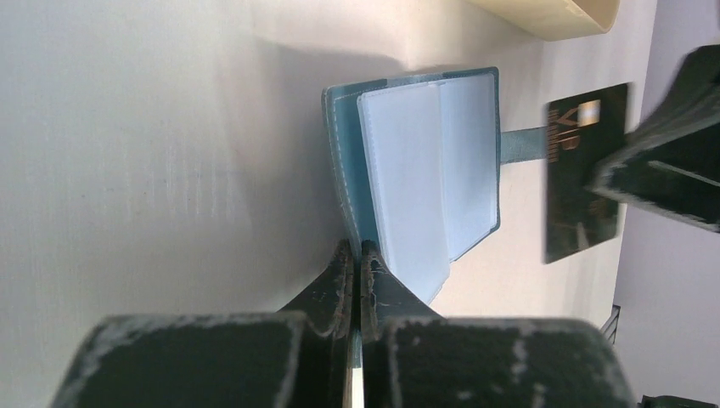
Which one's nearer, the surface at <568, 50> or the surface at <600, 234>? The surface at <600, 234>
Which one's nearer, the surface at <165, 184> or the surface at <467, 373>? The surface at <467, 373>
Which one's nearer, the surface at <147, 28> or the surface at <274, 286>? The surface at <147, 28>
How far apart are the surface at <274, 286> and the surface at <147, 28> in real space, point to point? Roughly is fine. Roughly 87 mm
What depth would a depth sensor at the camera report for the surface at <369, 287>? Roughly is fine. Roughly 95 mm
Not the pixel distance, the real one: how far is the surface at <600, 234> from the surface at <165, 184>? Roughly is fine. Roughly 229 mm
